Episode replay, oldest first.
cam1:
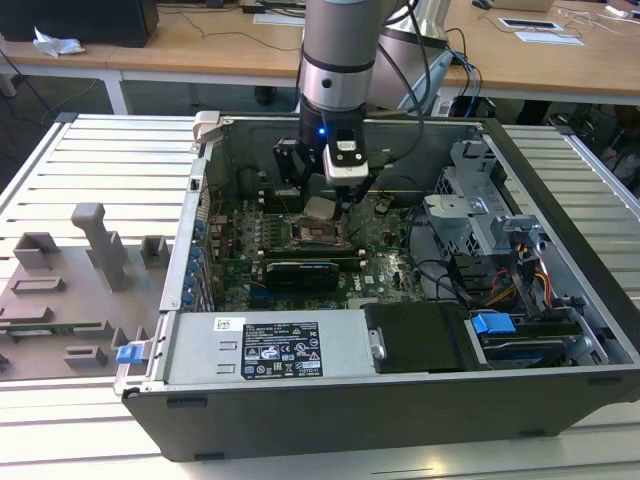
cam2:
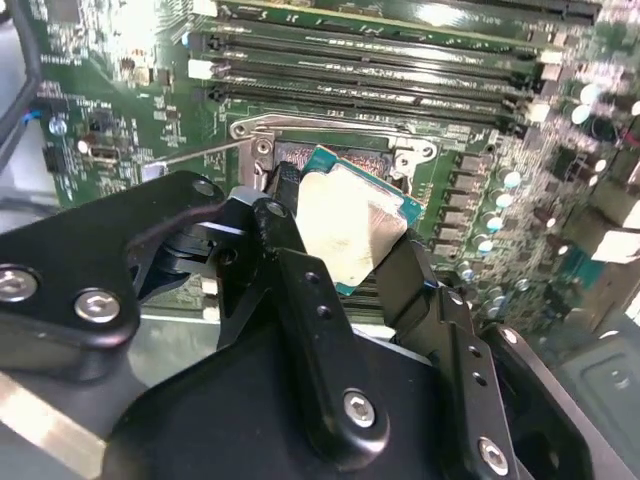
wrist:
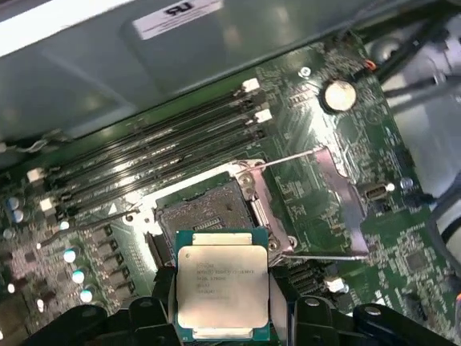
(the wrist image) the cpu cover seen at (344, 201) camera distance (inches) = 8.4
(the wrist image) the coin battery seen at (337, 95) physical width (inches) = 0.8
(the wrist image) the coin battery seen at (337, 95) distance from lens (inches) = 8.1
